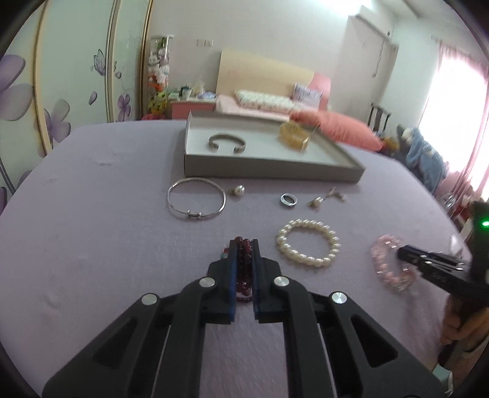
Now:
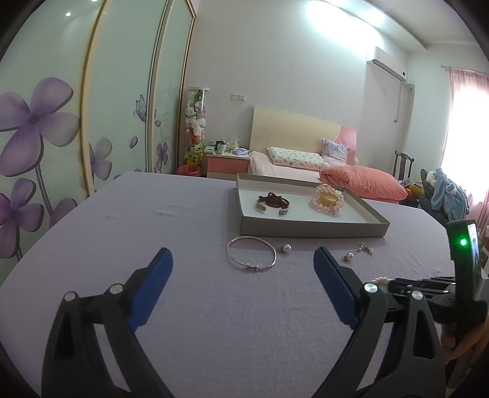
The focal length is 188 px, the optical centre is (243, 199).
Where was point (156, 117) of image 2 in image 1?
[116, 69]
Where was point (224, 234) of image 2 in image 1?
[166, 179]
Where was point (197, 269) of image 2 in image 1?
[131, 222]
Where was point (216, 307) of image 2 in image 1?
[149, 269]
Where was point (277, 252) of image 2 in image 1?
[226, 196]
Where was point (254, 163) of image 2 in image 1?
[220, 107]
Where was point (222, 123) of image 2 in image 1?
[187, 68]
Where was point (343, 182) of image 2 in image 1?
[314, 126]
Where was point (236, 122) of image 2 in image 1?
[201, 66]
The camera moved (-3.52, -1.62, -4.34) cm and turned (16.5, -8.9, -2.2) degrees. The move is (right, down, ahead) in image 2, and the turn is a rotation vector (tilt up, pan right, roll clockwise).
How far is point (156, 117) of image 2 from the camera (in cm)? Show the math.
Match in image 1: (116, 69)
Lens distortion: too large to triangulate
Estimated depth ≈ 138.7 cm
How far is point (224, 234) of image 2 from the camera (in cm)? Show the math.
Match in image 1: (166, 179)
Lens distortion: too large to triangulate
Estimated depth ≈ 29.0 cm
